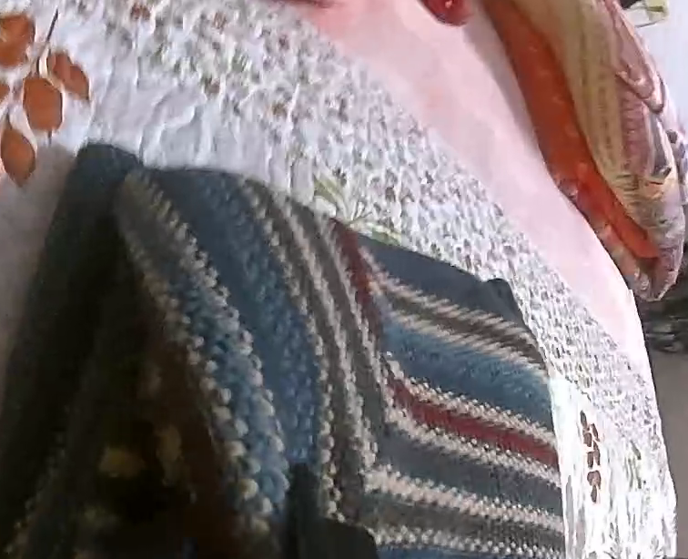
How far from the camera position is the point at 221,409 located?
0.421 ft

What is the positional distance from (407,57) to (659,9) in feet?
5.83

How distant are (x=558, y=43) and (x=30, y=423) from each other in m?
1.03

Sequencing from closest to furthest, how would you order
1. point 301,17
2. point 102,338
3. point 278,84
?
point 102,338, point 278,84, point 301,17

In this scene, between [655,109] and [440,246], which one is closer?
[440,246]

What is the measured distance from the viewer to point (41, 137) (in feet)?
0.61

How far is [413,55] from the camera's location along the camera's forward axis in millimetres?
564

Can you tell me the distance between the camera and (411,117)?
47.4cm

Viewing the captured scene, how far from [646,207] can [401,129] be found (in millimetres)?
653

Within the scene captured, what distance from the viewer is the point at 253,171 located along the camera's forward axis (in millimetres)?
279

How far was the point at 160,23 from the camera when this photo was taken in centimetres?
26.4

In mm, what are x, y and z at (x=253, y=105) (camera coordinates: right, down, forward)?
(-47, -98, 299)

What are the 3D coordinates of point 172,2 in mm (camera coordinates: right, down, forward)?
(-89, -159, 278)

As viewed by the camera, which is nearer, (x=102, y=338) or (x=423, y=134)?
(x=102, y=338)

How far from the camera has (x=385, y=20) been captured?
55.1cm

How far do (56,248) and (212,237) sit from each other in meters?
0.06

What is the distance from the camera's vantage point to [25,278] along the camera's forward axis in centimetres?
16.5
